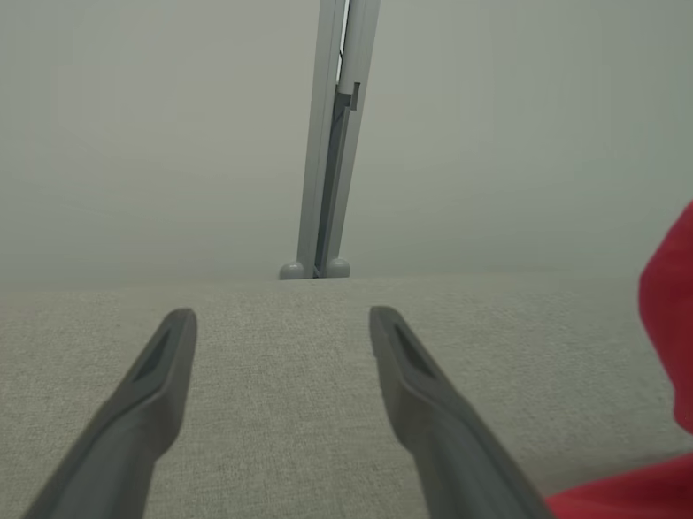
What is the range offset of the spot at pixel (28, 354) behind the spot at pixel (31, 461) (centimetres)? Digits only.

6.6

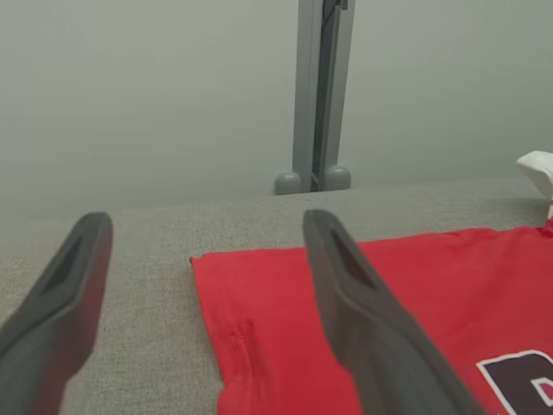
What is the range offset of the spot at pixel (299, 60) behind the spot at pixel (200, 367) (centimetres)? Digits only.

38.4

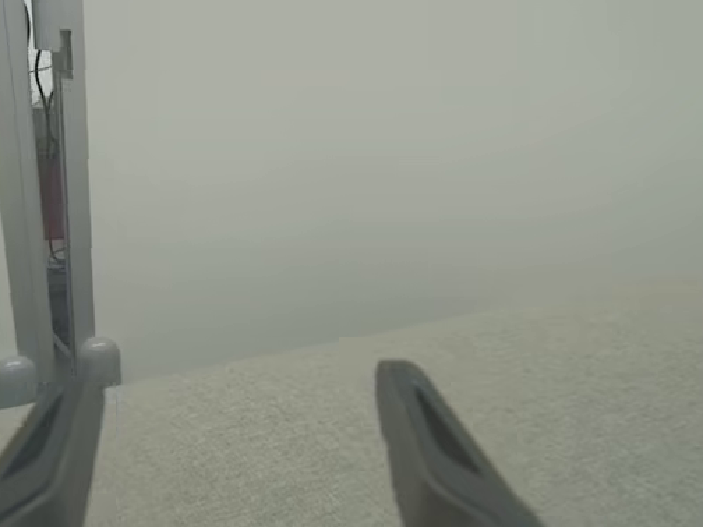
What is the range offset of the spot at pixel (615, 55) behind the spot at pixel (486, 512) (centimetres)? Digits only.

71.6

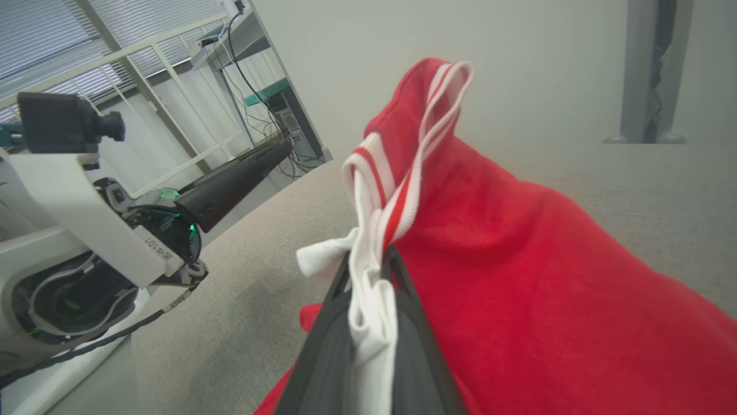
What is the range offset of the spot at pixel (209, 56) behind the spot at pixel (554, 123) (centimetres)? Digits only.

71.0

